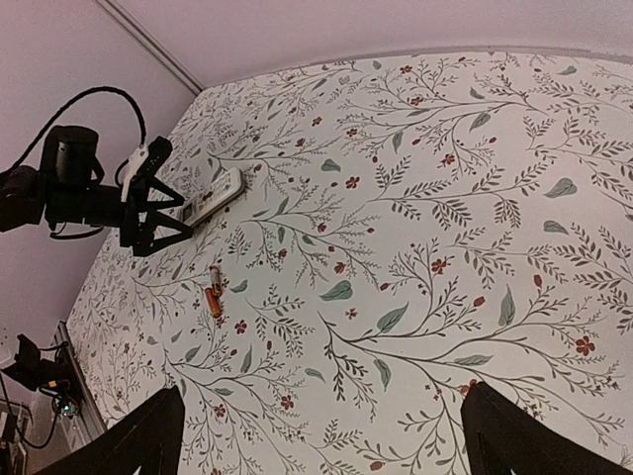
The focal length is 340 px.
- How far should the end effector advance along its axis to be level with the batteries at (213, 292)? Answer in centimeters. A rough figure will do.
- about 27 cm
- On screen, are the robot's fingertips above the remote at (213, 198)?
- no
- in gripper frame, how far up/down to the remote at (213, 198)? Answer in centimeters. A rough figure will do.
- down 6 cm
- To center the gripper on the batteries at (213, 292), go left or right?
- left
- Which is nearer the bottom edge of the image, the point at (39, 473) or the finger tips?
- the point at (39, 473)
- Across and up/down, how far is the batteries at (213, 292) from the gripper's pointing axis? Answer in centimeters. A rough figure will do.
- left 13 cm and down 14 cm
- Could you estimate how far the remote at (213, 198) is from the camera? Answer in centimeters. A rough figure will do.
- about 46 cm
